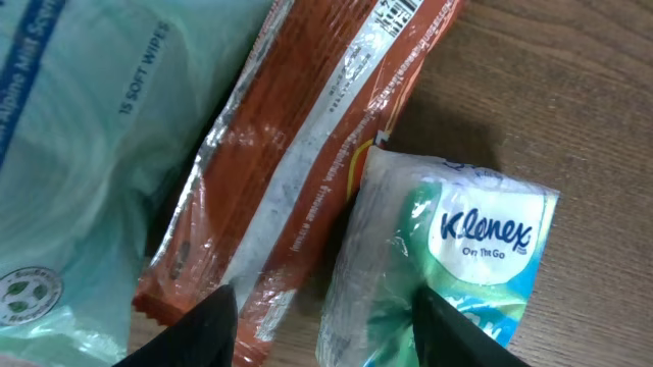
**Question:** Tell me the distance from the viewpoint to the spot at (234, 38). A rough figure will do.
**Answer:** 9 centimetres.

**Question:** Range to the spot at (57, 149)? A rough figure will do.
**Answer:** 7 centimetres.

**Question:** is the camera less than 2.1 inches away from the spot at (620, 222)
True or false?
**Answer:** False.

